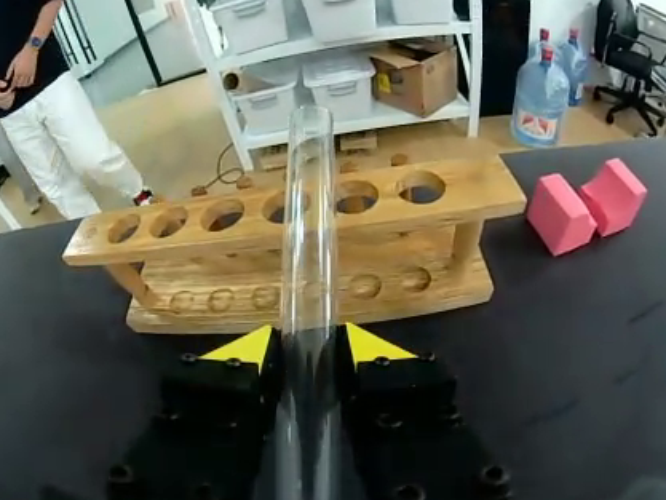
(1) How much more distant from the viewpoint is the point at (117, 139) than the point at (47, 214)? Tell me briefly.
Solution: 0.47 m, approximately.
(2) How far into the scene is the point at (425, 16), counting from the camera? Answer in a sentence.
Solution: The camera is 1.05 m from the point at (425, 16).
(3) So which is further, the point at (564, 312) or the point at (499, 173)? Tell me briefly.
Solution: Looks like the point at (564, 312).
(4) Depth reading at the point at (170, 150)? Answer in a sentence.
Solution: It's roughly 1.91 m from the lens.
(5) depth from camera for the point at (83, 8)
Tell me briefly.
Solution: Around 2.13 m.
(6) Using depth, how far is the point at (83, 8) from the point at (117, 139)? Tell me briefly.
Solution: approx 1.87 m
